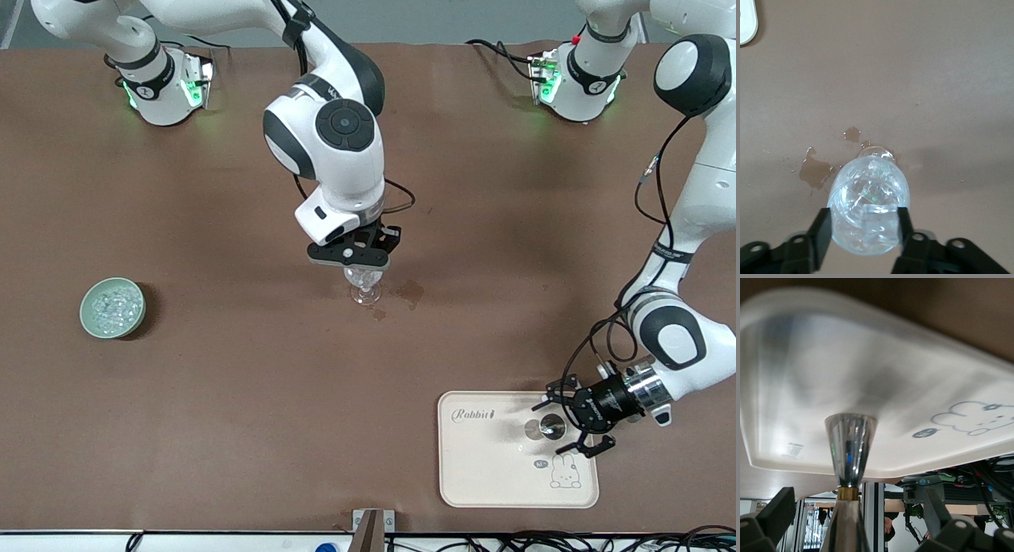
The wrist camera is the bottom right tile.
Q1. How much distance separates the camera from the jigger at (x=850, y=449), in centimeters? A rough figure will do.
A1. approx. 16 cm

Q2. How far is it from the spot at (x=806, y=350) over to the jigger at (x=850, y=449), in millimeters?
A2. approx. 82 mm

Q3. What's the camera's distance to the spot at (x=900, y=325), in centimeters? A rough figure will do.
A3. approx. 8 cm

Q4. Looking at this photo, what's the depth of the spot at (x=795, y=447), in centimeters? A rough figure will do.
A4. approx. 24 cm

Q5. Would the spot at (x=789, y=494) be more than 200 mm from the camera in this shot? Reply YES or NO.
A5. NO

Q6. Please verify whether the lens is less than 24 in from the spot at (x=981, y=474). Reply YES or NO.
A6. YES

